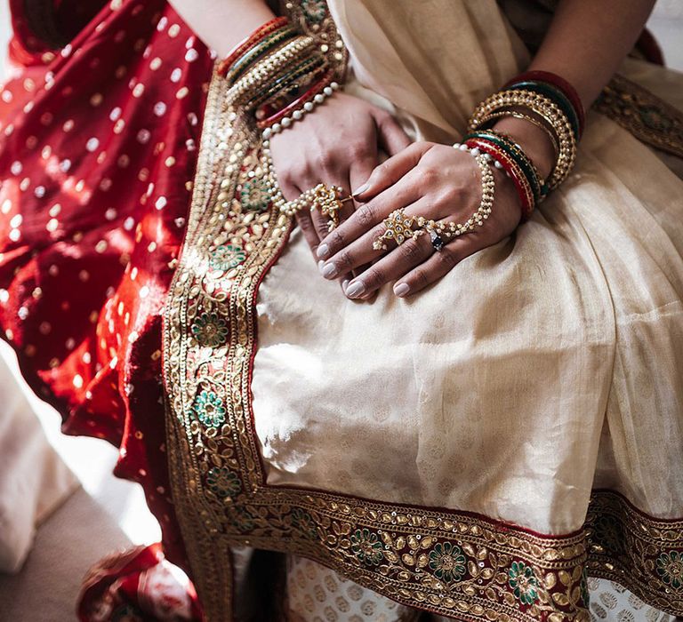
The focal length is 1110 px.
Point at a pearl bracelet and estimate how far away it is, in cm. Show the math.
Pixel: (301, 111)
Edge pixels: (263, 138), (338, 84)
Size in the image = √((338 - 263)² + (138 - 84)²) = 92 px
Real size ≈ 6.5 cm
Distance = focal length · real size / size in the image = 1110 · 6.5 / 92 = 78.4 cm
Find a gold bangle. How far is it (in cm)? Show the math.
Pixel: (542, 112)
Edge pixels: (495, 93), (575, 156)
Size in the image = √((575 - 495)² + (156 - 93)²) = 102 px
Real size ≈ 7.0 cm
Distance = focal length · real size / size in the image = 1110 · 7.0 / 102 = 76.2 cm
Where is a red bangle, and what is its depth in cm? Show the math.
Pixel: (510, 170)
Edge pixels: (482, 139), (533, 211)
Size in the image = √((533 - 482)² + (211 - 139)²) = 88 px
Real size ≈ 5.9 cm
Distance = focal length · real size / size in the image = 1110 · 5.9 / 88 = 74.4 cm
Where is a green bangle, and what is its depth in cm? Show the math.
Pixel: (515, 156)
Edge pixels: (478, 130), (547, 193)
Size in the image = √((547 - 478)² + (193 - 130)²) = 93 px
Real size ≈ 6.3 cm
Distance = focal length · real size / size in the image = 1110 · 6.3 / 93 = 75.2 cm
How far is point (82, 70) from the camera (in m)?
0.85
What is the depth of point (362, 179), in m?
0.75
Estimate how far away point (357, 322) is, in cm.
70.8
